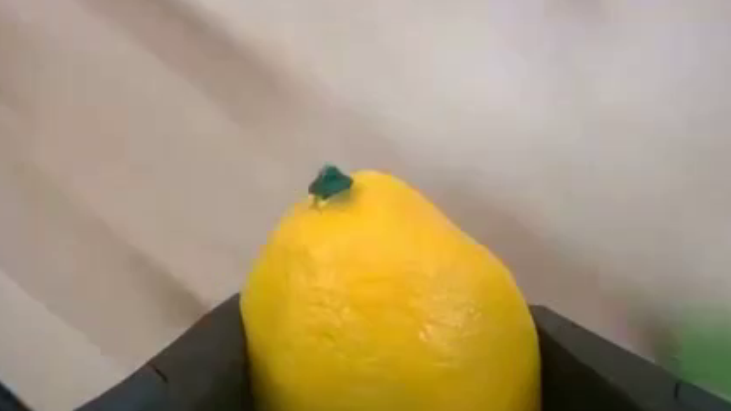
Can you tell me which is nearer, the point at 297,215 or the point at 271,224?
the point at 297,215

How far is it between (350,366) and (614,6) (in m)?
0.151

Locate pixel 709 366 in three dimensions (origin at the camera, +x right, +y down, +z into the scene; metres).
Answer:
(0.105, 0.050, 0.171)

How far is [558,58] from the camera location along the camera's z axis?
17.9 centimetres

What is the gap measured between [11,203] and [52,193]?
0.075 ft

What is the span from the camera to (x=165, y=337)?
0.722 feet

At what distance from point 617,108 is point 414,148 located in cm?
6.4

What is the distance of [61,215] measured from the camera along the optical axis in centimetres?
23.0

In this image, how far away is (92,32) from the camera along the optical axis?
8.74 inches

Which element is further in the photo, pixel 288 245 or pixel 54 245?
pixel 54 245

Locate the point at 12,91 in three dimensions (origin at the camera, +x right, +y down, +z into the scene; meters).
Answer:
(-0.149, -0.048, 0.233)

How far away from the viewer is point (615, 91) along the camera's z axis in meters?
0.175

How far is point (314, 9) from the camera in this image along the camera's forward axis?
19.8 centimetres

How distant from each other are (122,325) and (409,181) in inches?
5.21

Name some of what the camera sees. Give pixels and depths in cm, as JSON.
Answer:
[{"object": "yellow lemon", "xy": [392, 344], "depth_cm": 7.5}]

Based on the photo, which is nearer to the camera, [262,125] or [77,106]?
[262,125]

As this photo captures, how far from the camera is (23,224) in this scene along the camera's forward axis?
0.235 m

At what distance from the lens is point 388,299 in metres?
0.077
